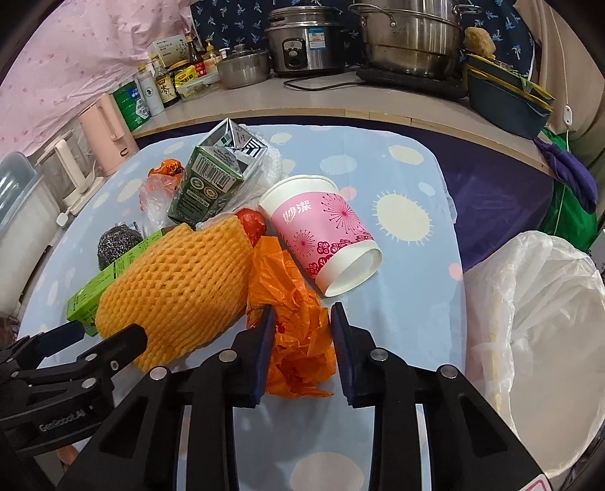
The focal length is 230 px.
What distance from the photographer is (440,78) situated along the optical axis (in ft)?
1.27

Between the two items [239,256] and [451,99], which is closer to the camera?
[239,256]

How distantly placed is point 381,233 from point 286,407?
6.56 inches

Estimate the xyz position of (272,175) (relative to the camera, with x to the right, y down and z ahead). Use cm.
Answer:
(-2.7, -6.7, 19.2)

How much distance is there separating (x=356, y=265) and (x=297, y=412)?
0.376ft

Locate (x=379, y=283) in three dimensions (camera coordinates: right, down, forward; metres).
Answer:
(0.061, 0.024, 0.181)

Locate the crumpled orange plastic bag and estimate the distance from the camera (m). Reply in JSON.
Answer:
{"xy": [291, 302], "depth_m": 0.119}

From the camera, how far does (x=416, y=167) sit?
10.81 inches

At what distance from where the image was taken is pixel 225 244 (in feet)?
0.47

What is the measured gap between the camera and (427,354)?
0.14 metres

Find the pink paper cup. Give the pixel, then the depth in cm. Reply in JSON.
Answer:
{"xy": [322, 230], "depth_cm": 15.3}

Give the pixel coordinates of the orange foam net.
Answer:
[178, 280]

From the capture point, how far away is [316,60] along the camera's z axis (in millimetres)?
516

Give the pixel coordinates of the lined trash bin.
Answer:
(536, 302)

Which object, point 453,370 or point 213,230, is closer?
point 453,370

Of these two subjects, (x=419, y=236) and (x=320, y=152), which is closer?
(x=419, y=236)

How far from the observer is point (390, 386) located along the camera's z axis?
0.06 m

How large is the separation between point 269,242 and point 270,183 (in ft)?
0.26

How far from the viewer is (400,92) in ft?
1.35

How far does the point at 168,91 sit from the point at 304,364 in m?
1.01

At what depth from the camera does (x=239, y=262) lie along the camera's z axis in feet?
0.49
